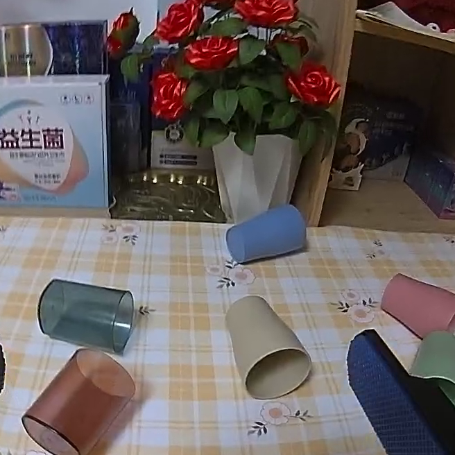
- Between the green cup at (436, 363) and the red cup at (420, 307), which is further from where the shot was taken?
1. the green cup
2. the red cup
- 2
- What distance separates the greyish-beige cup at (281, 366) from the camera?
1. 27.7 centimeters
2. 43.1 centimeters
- 2
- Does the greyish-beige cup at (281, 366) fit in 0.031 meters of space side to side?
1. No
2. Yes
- 1
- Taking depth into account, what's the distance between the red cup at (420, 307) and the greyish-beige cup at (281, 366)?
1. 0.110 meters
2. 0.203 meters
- 2
